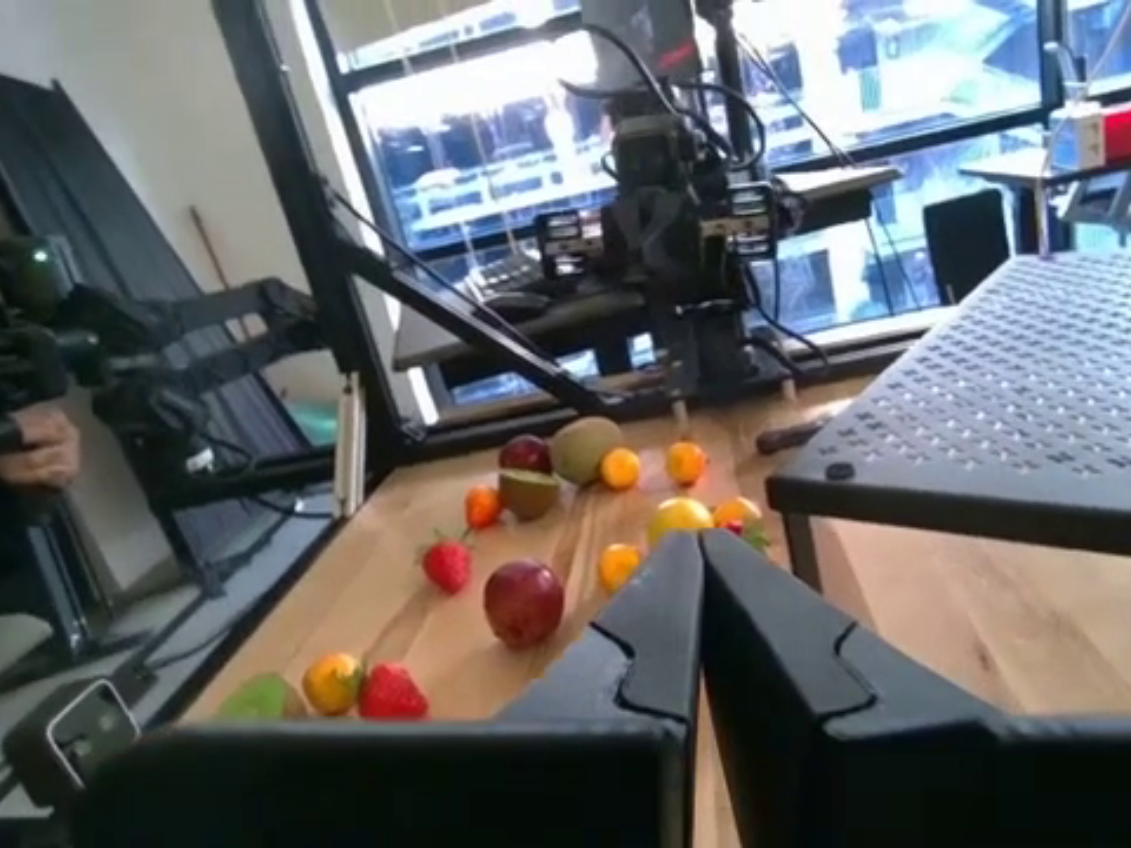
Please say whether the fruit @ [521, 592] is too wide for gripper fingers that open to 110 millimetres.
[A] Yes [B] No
[B]
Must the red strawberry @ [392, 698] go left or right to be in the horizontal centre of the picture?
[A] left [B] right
[B]
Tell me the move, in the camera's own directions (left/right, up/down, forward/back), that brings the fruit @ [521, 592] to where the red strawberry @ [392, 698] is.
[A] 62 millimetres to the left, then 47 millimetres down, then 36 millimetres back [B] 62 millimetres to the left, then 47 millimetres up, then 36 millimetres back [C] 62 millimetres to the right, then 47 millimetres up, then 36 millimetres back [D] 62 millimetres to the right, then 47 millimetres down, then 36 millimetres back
[A]
